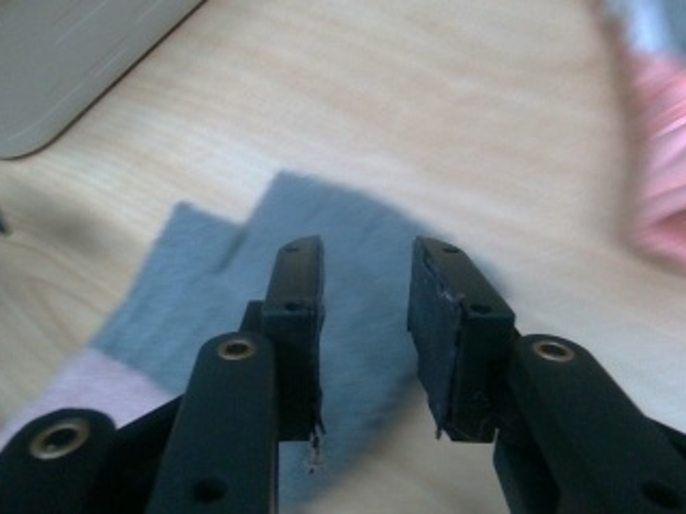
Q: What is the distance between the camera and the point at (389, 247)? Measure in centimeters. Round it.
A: 18cm
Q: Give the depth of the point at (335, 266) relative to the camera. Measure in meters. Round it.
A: 0.18m
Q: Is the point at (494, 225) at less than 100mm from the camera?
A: No
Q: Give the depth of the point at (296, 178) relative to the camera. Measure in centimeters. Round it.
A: 21cm
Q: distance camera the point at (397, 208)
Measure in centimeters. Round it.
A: 20cm
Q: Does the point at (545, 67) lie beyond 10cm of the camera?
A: Yes
